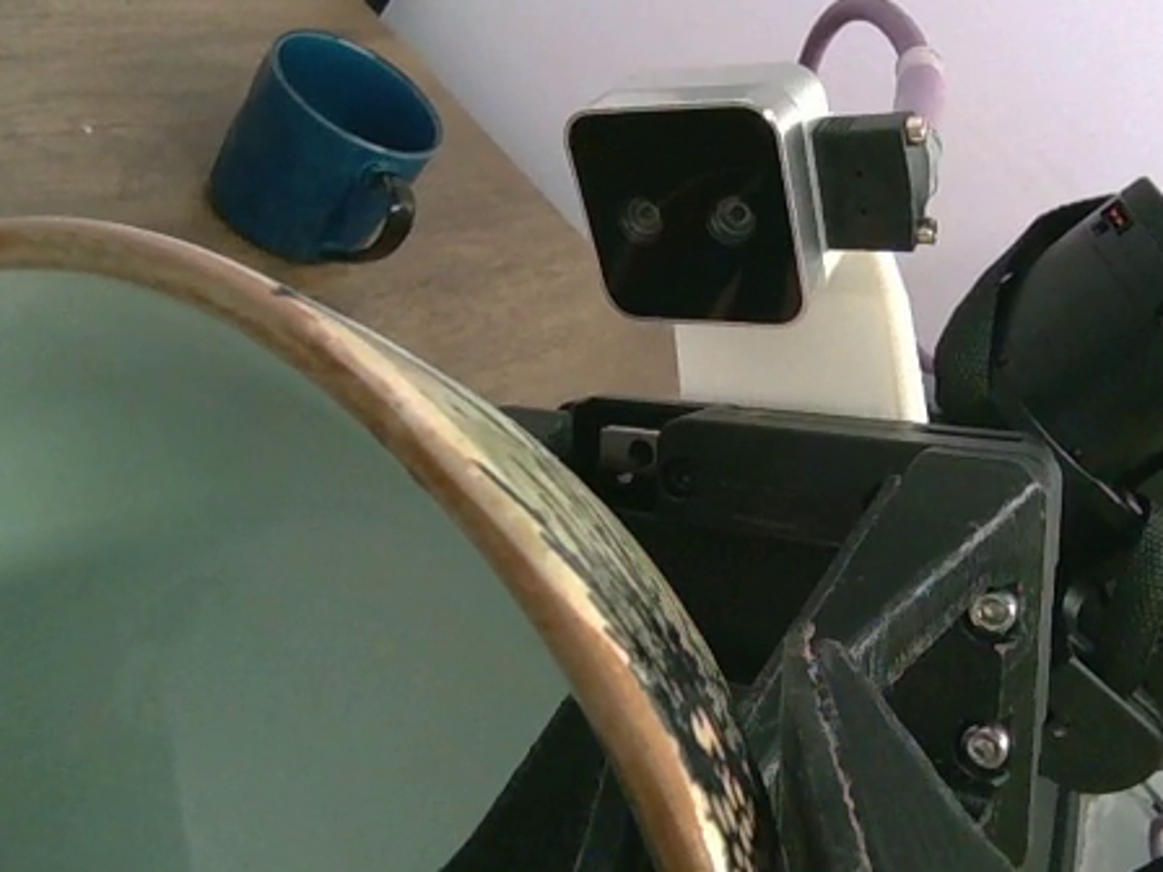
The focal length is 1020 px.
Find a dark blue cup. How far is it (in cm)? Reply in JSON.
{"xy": [330, 138], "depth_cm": 46.3}
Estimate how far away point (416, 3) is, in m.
0.82
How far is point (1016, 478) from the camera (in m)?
0.15
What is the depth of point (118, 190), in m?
0.47
